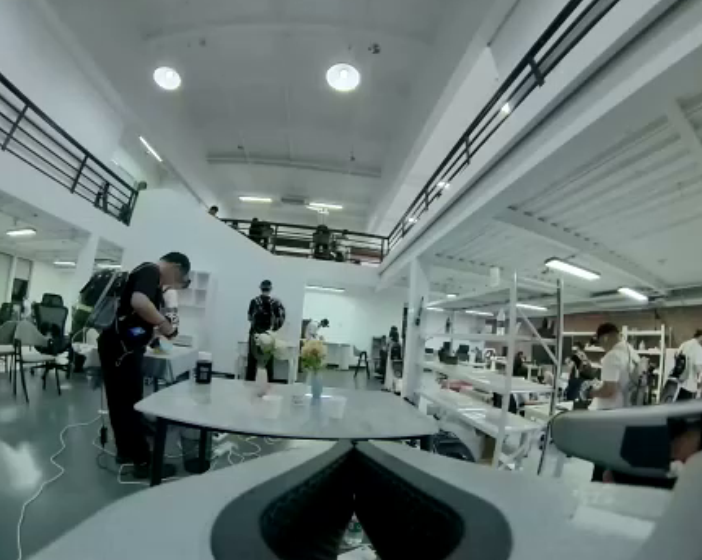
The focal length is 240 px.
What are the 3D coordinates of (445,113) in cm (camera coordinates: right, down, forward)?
(154.1, -285.3, 370.2)

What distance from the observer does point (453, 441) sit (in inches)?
76.28

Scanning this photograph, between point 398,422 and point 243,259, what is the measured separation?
167.68 inches

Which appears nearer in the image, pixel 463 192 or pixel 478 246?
pixel 463 192

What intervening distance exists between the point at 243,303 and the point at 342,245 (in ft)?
10.100

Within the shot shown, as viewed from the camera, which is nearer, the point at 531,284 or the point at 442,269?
the point at 531,284

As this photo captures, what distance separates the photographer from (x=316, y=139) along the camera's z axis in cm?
557.2

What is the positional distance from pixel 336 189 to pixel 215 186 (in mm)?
3467

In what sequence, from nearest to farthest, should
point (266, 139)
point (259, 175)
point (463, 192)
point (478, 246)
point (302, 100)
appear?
point (463, 192)
point (478, 246)
point (302, 100)
point (266, 139)
point (259, 175)

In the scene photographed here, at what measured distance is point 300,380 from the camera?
4.552 meters

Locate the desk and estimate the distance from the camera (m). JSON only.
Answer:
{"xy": [292, 406], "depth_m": 0.936}

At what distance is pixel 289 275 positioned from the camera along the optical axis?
461.0 centimetres

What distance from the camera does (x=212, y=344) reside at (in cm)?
388.7

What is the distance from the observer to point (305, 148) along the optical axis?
590.6 cm

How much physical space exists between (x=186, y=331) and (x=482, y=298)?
4.576 metres

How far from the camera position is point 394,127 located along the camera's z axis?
503.2 cm

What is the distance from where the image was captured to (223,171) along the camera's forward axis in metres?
6.432

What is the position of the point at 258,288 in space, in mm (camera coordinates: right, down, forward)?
(-1681, 134, 4335)
